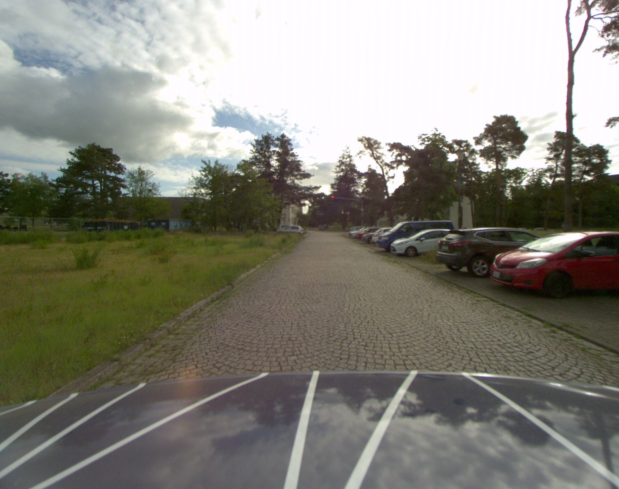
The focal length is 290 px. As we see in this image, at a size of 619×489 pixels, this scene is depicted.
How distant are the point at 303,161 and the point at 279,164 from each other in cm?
855

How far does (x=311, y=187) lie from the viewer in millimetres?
61407

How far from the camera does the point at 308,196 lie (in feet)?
186

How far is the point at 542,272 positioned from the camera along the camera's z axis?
6321 mm

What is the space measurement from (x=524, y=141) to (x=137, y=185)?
70696 millimetres

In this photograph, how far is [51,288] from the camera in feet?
24.5

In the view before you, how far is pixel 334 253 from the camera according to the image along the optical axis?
55.1 feet

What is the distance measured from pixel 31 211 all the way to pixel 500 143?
89732 millimetres

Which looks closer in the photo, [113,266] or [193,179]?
[113,266]

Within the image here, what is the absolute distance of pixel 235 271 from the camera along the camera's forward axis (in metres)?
9.60

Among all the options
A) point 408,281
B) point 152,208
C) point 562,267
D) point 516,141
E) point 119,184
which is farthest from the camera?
point 152,208

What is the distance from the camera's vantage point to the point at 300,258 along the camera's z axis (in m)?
14.8

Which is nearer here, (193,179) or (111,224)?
(111,224)

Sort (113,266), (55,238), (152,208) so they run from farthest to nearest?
(152,208) → (55,238) → (113,266)

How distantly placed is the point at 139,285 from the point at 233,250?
29.2ft

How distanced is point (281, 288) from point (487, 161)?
65.7 meters

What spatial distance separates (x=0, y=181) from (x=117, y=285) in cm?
9277

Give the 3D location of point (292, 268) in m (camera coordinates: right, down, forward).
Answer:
(-0.63, 0.92, 11.32)

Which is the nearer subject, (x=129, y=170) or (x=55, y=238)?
(x=55, y=238)

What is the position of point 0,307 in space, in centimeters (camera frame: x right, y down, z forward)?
(-587, 118, 575)

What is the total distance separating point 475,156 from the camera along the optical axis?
6050 centimetres

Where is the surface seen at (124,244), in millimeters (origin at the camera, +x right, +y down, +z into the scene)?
(-12891, -32, 20640)

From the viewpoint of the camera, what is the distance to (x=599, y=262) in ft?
20.7
